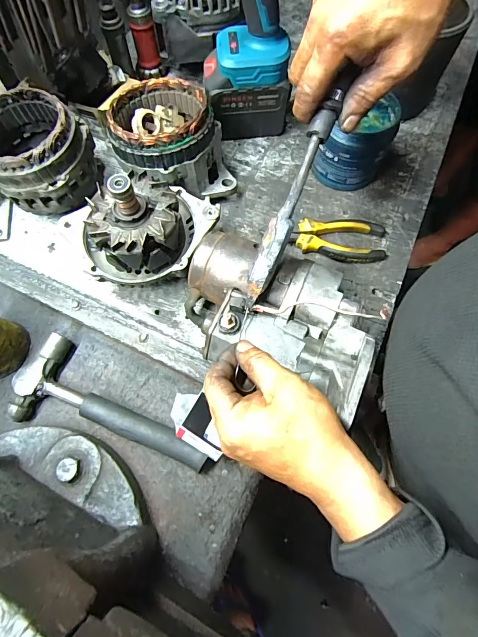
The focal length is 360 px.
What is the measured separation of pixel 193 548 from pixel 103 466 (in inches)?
4.95

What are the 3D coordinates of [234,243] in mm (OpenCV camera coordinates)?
(-6, -83, 389)

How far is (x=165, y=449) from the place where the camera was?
411 mm

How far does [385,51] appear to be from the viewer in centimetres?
25.2

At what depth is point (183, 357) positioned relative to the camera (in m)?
0.44

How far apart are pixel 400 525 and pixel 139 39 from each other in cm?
66.7

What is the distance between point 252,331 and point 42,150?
0.31 meters

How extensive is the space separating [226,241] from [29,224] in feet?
0.98

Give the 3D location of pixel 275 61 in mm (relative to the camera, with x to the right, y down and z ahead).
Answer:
(45, -317, 421)

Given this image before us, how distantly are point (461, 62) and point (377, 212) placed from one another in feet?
1.12

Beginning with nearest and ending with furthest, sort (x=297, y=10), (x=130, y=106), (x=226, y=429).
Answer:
(x=226, y=429), (x=130, y=106), (x=297, y=10)

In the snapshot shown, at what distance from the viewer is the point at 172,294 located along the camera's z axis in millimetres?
457

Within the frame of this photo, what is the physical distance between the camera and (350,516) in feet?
0.85

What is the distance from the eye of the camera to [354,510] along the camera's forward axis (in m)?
0.26

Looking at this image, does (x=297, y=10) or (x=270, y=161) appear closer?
(x=270, y=161)

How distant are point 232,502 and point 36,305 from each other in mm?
354

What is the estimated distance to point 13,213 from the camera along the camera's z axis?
48.2 centimetres

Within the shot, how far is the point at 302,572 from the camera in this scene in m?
1.13

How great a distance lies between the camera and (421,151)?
0.53 metres

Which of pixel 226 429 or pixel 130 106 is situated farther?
pixel 130 106

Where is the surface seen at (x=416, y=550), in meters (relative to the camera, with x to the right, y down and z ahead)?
(0.108, 0.141, 0.246)

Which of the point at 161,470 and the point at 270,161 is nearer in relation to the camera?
the point at 161,470

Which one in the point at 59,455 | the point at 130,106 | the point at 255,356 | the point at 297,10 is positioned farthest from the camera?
the point at 297,10
